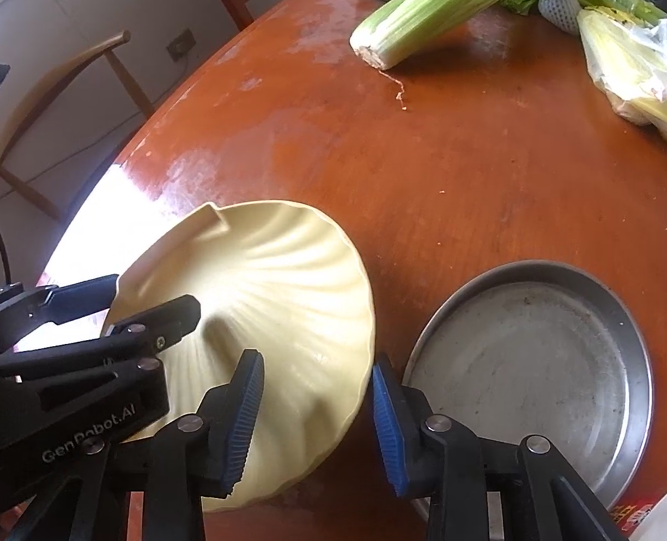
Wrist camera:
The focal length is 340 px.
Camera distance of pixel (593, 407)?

123 mm

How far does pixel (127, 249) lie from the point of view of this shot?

198 mm

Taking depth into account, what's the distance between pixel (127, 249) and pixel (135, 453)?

173 mm

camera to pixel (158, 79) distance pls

833 mm

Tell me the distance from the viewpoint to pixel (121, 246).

199 mm

